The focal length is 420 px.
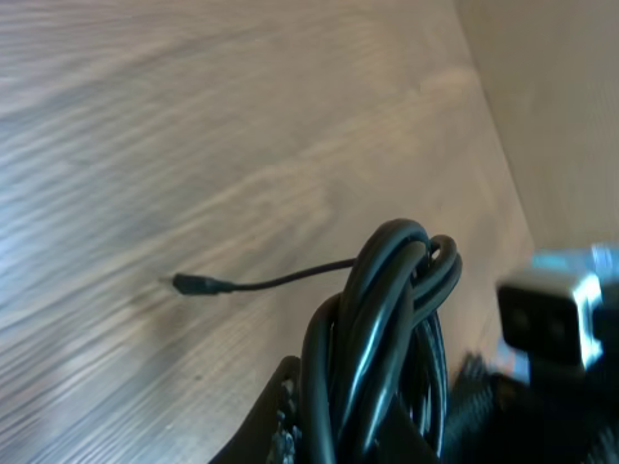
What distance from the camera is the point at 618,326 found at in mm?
179

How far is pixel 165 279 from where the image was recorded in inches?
11.71

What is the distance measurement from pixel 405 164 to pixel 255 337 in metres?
0.315

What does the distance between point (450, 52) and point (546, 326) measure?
63.2 cm

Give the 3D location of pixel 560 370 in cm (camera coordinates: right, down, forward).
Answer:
(12.5, 6.9, 19.8)

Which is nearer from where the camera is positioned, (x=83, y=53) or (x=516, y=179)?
(x=83, y=53)

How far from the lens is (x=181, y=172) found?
0.318 meters

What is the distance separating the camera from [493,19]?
72.4cm

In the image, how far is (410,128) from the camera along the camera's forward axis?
0.566 m

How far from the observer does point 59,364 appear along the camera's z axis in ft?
0.810

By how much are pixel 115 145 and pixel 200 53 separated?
0.368 ft

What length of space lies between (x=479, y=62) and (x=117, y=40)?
0.680 m

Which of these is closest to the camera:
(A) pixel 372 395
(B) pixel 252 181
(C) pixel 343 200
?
(A) pixel 372 395

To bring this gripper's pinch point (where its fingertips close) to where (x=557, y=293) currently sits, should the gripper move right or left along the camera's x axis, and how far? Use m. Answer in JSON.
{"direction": "right", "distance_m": 0.109}

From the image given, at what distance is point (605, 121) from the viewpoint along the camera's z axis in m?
0.689

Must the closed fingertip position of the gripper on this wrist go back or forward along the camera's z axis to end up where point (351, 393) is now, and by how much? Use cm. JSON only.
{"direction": "back", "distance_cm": 1.9}

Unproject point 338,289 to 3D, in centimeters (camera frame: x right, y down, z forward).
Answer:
(2.9, 5.7, 41.8)

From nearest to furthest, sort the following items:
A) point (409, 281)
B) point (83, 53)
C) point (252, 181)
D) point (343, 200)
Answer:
point (409, 281)
point (83, 53)
point (252, 181)
point (343, 200)

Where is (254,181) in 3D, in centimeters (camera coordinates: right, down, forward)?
(-4.6, -4.4, 36.5)

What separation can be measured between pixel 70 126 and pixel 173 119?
2.81 inches

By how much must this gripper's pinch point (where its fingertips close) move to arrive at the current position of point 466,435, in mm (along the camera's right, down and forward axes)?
(74, 70, 113)

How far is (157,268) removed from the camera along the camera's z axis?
0.967 ft

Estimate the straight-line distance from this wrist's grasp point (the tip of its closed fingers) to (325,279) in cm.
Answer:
31.2

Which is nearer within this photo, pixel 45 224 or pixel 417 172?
pixel 45 224

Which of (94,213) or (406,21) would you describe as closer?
(94,213)

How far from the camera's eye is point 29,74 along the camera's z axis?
0.850 feet

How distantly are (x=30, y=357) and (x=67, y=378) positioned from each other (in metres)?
0.023
